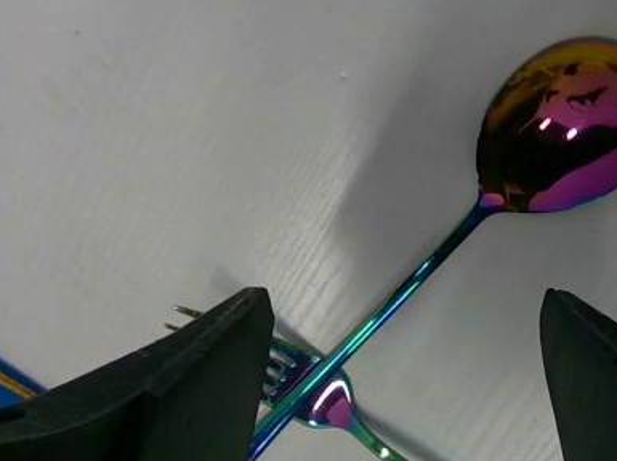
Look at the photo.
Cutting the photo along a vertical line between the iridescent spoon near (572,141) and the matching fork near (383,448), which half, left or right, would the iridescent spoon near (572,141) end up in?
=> right
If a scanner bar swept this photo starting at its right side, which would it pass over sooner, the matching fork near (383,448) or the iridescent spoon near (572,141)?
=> the iridescent spoon
